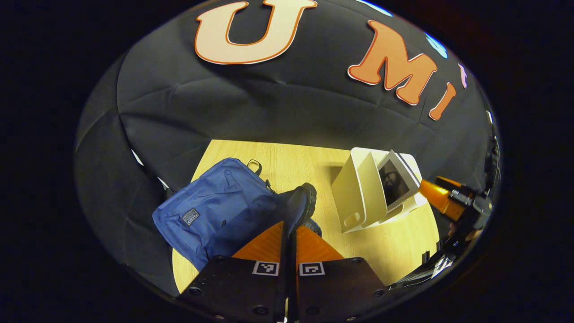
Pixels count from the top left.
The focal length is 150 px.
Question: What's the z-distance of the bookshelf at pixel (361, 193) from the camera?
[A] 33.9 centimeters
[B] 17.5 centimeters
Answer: [A] 33.9 centimeters

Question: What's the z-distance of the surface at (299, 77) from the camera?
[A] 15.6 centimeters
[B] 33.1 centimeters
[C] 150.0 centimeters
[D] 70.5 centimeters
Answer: [B] 33.1 centimeters

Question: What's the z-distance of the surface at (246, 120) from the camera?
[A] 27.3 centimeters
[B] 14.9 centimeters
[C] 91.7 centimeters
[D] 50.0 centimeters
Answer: [D] 50.0 centimeters

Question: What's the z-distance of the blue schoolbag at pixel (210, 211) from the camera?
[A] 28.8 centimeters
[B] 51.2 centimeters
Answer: [A] 28.8 centimeters

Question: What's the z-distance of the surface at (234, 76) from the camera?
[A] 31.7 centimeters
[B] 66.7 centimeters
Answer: [A] 31.7 centimeters

